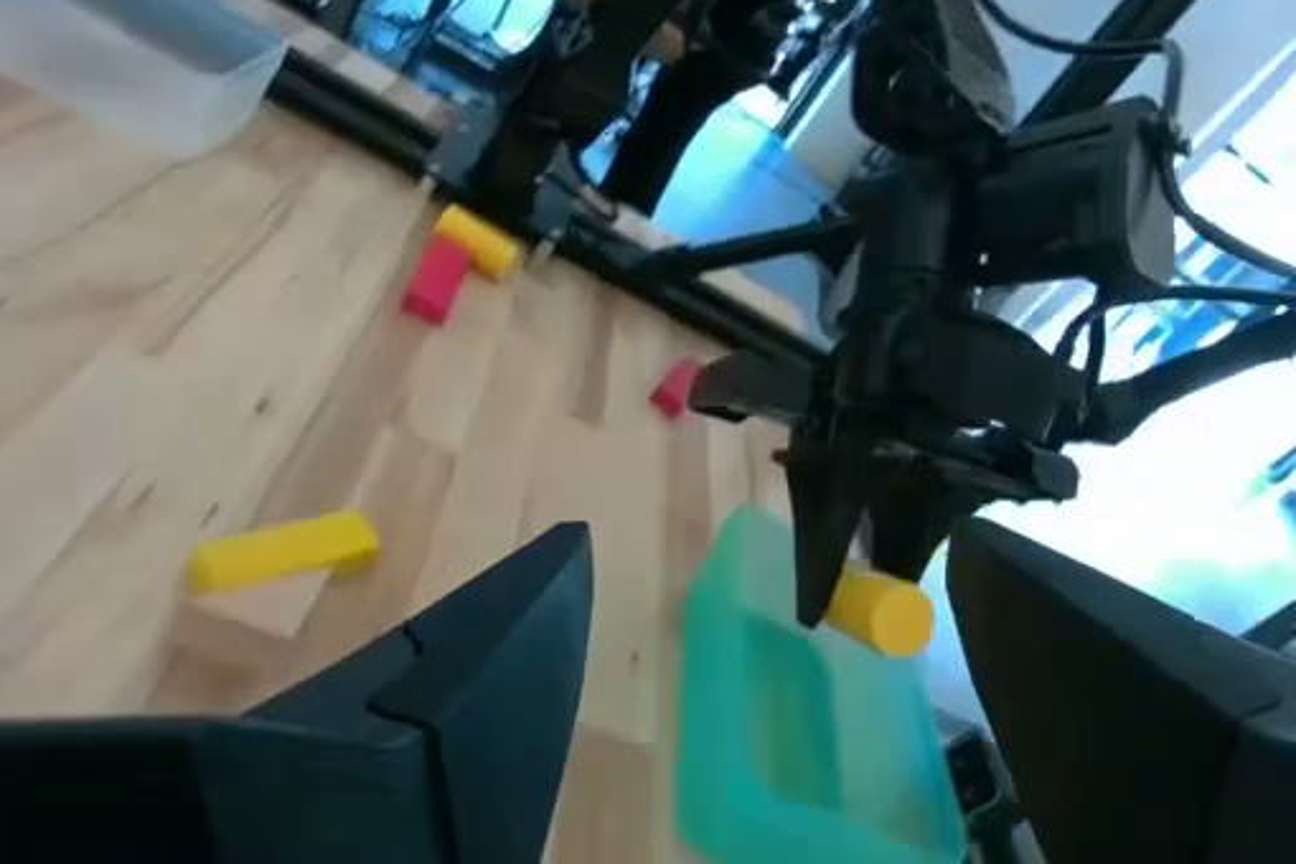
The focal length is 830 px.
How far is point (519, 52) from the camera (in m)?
0.65
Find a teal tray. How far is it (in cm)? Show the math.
Position in the image: (814, 783)
Endpoints: (682, 684), (921, 684)
Size in pixels = 921 - 682 = 239 px
Actual size ~ 13.6 cm
Depth = focal length * actual size / size in pixels = 830 * 13.6 / 239 = 47.2 cm
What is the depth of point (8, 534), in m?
0.31
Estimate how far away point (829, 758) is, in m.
0.47
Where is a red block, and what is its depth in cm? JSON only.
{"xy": [667, 390], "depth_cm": 64.4}
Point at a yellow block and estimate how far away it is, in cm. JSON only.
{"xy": [293, 547], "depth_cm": 35.3}
